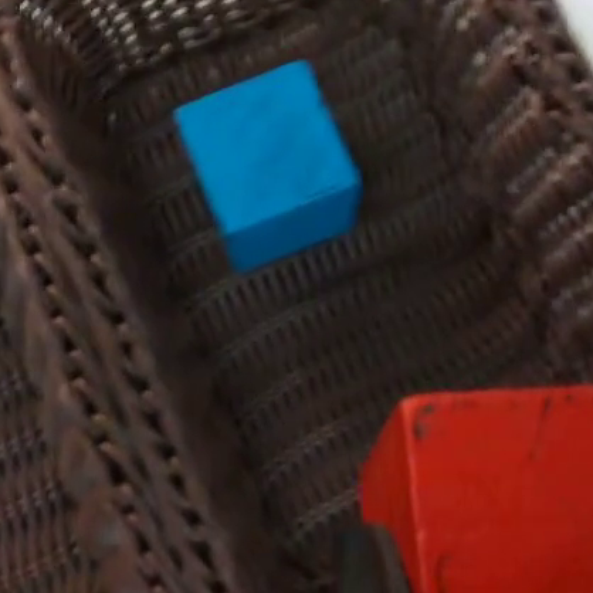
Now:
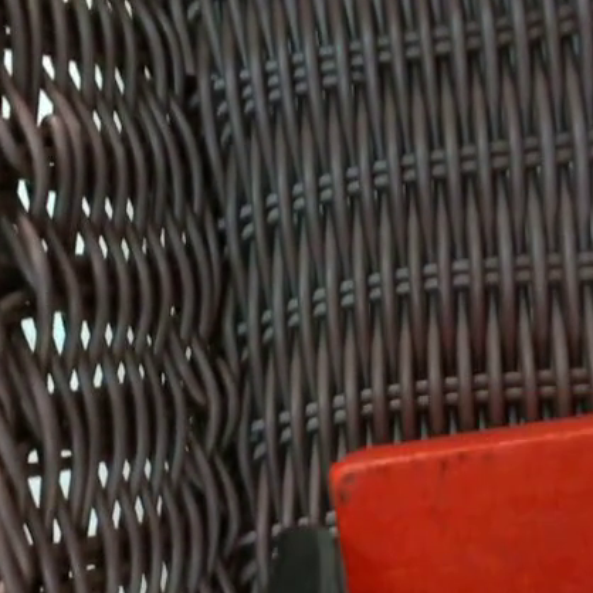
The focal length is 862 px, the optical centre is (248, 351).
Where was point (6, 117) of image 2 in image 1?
out of view
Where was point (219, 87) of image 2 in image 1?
out of view
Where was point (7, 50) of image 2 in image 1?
out of view
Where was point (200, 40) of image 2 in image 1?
out of view
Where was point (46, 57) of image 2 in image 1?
out of view
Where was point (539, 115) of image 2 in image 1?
out of view
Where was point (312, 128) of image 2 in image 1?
out of view
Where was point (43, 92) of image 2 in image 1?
out of view
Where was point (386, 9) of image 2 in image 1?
out of view
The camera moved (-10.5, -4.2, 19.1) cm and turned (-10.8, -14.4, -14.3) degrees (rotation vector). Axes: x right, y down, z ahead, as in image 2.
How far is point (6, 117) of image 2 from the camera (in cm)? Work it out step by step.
Match in image 1: out of view, so can't triangulate
Estimated depth ~ 14.1 cm
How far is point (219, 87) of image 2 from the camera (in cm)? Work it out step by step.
Match in image 1: out of view, so can't triangulate
Estimated depth ~ 17.6 cm
